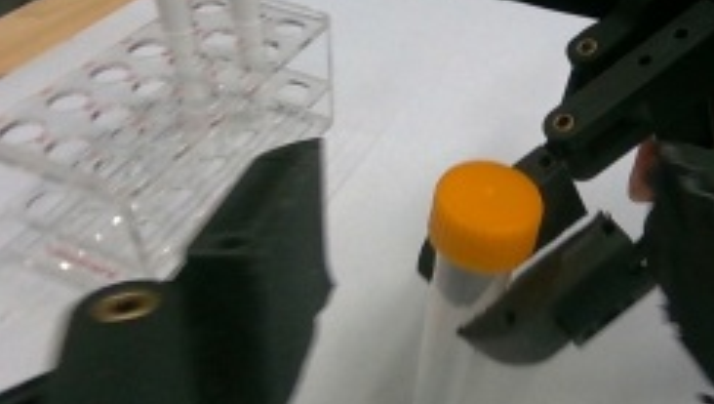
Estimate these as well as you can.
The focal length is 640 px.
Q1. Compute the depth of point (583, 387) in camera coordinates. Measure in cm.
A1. 25.4 cm.

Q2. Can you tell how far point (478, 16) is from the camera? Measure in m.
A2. 0.477 m.

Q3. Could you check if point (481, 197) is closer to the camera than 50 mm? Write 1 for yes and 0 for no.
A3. 0

